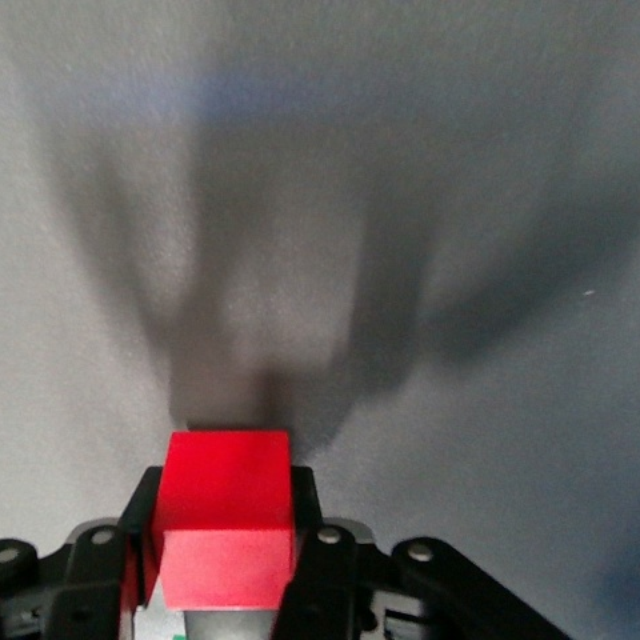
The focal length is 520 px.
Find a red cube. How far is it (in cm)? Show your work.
Location: (226, 512)
Endpoints: (223, 431), (223, 611)
Apparent span = 611 − 431 = 180 px
Actual span ≈ 4.7 cm
Distance = focal length × actual span ÷ apparent span = 520 × 4.7 ÷ 180 = 13.6 cm
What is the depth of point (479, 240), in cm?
12.3
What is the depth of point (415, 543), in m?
0.111
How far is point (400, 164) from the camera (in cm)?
11.3
